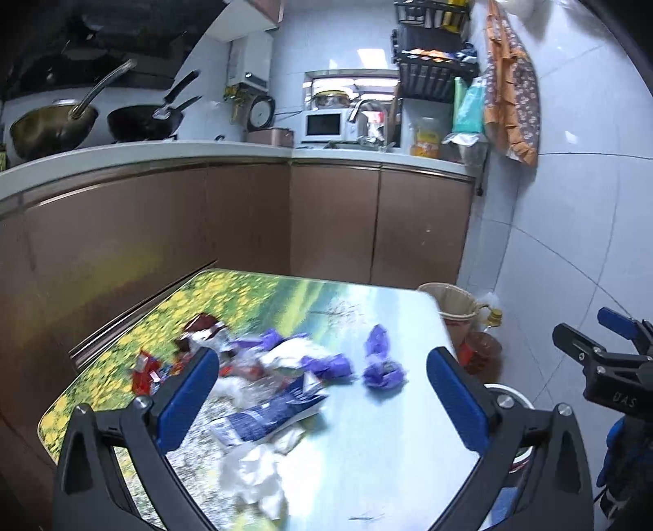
Prompt: Quick sanity check: the small table at (367,409) more than 50 cm out from the camera? Return a boolean.
Response: false

Prompt: The small table at (367,409) to the purple wrapper at (382,362), how far?
Response: roughly 6.4 cm

Prompt: Answer this for the image: the point at (403,152) closer to the camera than the purple wrapper at (382,362)? Return a boolean.
Response: false

Prompt: The point at (109,288) — depth?
Response: roughly 40.4 cm

Prompt: How far does the camera sit from the point at (268,363)?
Response: roughly 31.6 cm

Prompt: How far does the point at (327,411) lie from the point of view of this shot?
Response: roughly 27.4 cm

